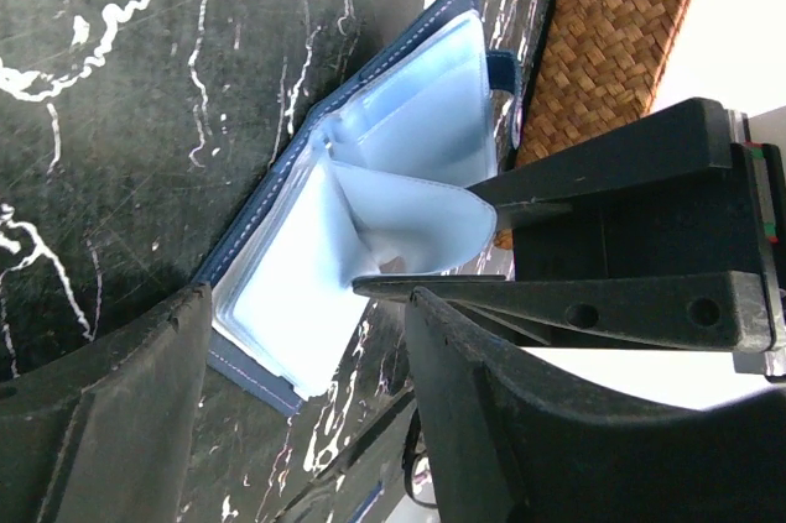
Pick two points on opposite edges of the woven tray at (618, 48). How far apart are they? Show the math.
True size ≈ 7.9 cm
Edge pixels: (548, 29), (665, 61)
Apparent size = √((665 - 548)² + (61 - 29)²) = 121 px
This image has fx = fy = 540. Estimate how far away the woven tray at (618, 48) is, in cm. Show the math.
Distance from the camera = focal length · true size / apparent size = 540 · 7.9 / 121 = 35.3 cm
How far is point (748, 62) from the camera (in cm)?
57.0
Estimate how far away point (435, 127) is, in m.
0.20
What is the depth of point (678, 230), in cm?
16.7
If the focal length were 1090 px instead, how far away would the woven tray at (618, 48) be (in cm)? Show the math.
Distance from the camera = focal length · true size / apparent size = 1090 · 7.9 / 121 = 71.2 cm
